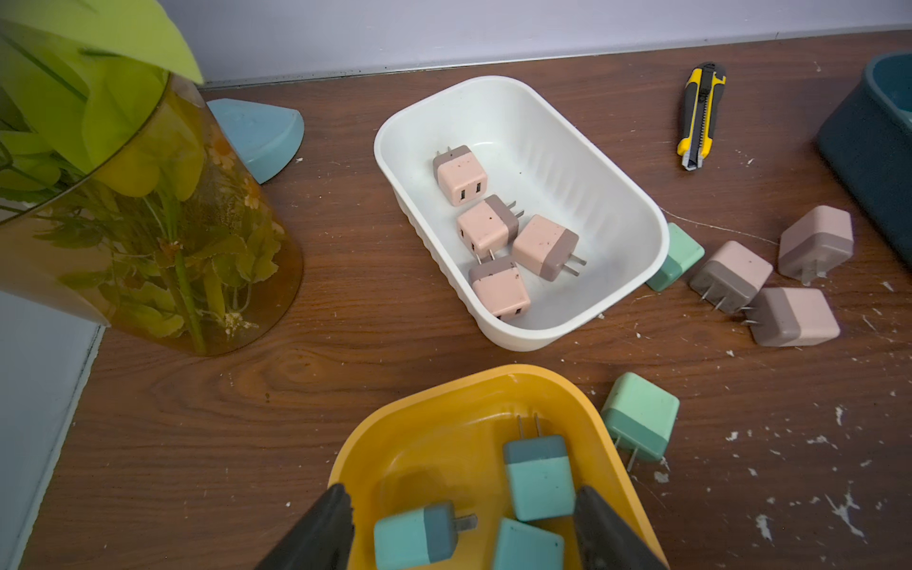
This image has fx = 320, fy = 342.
To set a cup down as far from the mint green plug at x=685, y=252 as possible, which side of the image should it go on, right or left?
Left.
To separate the mint green plug at x=685, y=252 from the gripper, is it good advice to move the mint green plug at x=685, y=252 toward the camera image's right?
Yes.
